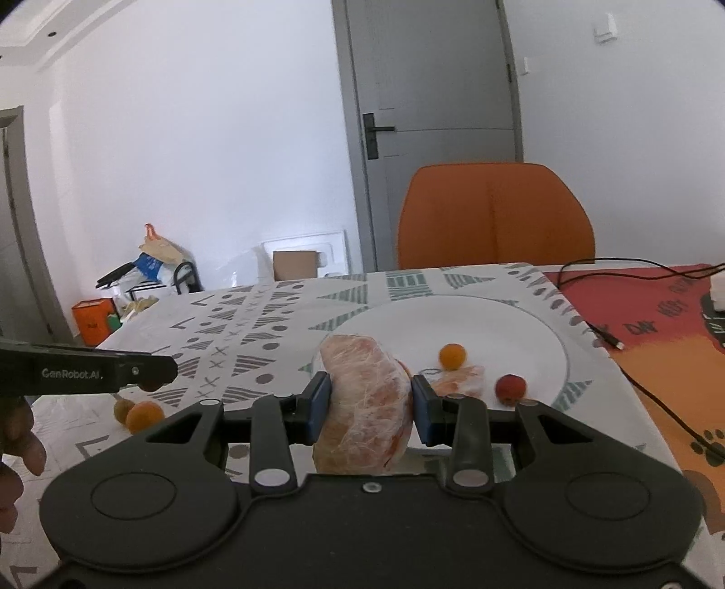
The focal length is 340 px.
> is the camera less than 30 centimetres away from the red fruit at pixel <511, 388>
yes
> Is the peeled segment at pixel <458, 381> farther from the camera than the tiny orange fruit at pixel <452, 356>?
no
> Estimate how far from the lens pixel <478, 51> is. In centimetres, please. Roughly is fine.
131 centimetres
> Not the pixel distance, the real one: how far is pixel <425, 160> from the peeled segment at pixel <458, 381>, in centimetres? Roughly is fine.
152 centimetres
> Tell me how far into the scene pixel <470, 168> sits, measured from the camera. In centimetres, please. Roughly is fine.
76 centimetres
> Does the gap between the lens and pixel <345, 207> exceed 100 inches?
no
